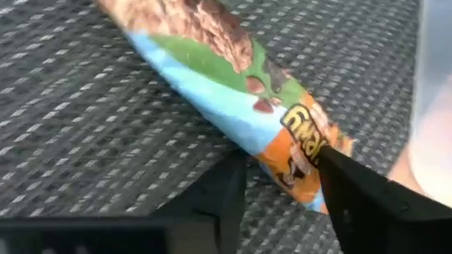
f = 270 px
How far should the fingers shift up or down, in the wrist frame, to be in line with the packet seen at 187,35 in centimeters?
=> 4.8 up
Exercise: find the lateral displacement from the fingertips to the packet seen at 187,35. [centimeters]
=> 3.2 left
